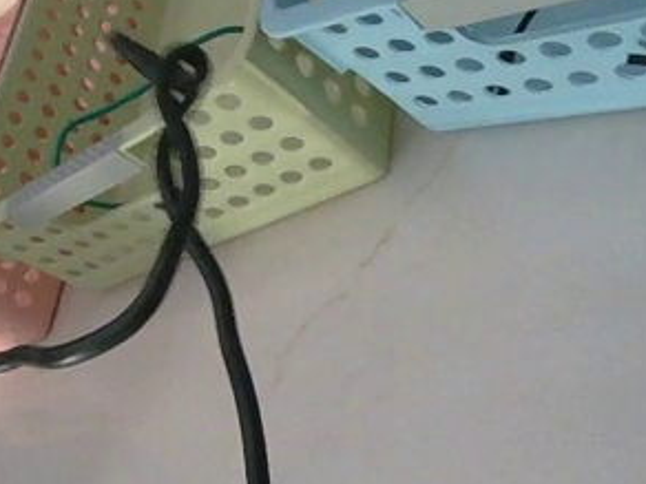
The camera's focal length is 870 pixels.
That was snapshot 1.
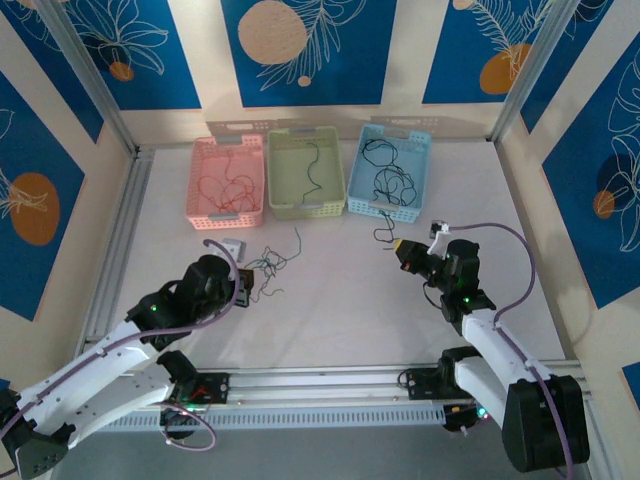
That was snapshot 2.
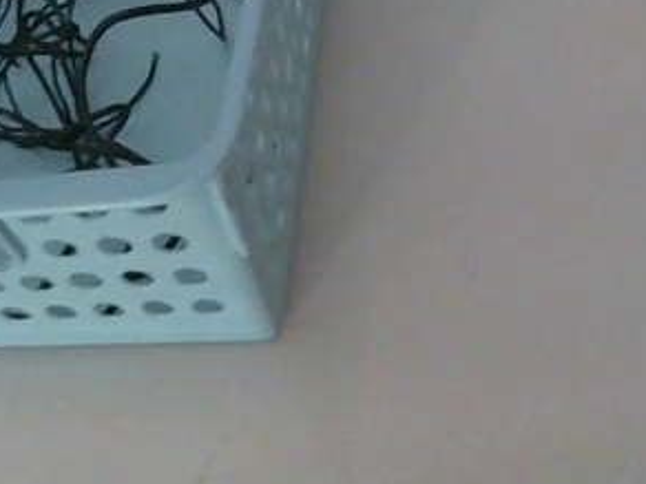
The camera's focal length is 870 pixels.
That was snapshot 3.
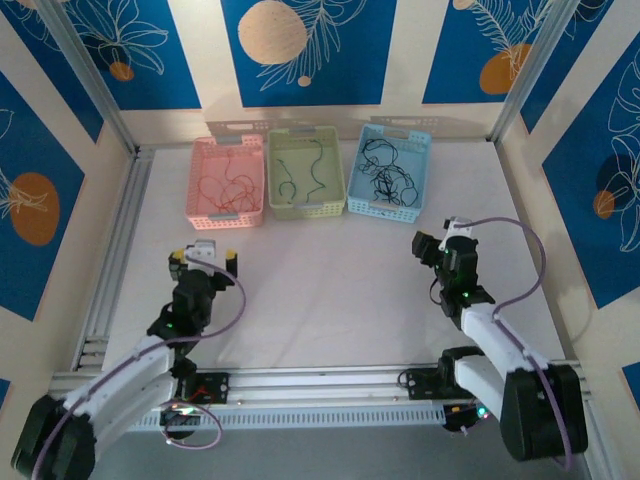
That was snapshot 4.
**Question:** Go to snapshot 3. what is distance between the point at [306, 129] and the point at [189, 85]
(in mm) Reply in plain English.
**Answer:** I'd say 62 mm.

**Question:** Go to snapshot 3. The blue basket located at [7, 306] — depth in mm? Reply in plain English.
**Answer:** The depth is 237 mm.

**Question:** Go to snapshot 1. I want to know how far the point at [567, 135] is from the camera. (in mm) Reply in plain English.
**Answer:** 280 mm from the camera.

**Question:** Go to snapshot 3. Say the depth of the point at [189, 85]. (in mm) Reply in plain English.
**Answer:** 321 mm.

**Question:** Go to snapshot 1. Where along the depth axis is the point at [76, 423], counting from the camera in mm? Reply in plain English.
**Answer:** Looks like 398 mm.

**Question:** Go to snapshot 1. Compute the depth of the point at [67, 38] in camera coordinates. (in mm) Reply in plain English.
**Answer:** I'd say 482 mm.

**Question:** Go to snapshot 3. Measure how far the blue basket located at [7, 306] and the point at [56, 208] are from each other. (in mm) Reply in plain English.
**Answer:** Somewhere around 67 mm.

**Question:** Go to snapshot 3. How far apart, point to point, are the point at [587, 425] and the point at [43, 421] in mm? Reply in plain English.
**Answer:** My estimate is 149 mm.

